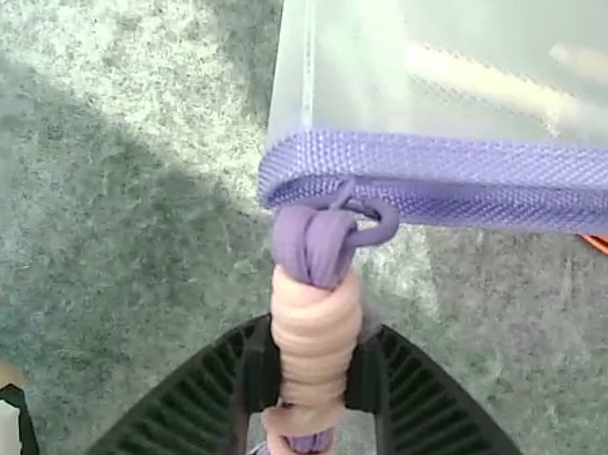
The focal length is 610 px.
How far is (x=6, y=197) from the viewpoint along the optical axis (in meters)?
0.272

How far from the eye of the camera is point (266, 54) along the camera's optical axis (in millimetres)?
256

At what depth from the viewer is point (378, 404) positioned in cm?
10.6

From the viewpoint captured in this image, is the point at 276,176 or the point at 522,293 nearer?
the point at 276,176

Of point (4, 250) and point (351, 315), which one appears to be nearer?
point (351, 315)

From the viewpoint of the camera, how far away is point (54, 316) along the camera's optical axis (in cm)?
27.4

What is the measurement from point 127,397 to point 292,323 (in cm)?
18.5

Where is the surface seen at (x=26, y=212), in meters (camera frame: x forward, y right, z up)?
(0.271, -0.117, 0.006)

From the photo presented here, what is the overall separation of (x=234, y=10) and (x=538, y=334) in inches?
7.31

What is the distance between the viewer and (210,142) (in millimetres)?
261

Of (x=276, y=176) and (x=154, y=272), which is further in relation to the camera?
(x=154, y=272)

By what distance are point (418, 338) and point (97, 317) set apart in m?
0.138

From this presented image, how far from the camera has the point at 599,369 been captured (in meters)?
0.251

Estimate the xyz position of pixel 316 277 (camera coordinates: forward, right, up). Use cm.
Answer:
(11.0, 0.2, -0.9)

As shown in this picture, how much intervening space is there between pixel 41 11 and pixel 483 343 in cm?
23.1

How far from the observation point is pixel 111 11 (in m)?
0.261

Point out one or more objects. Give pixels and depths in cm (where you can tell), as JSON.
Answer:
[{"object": "pale pencil-like stick", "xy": [493, 83]}, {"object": "purple strap", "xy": [312, 243], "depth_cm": 10.8}]

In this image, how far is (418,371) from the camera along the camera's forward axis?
11.1cm
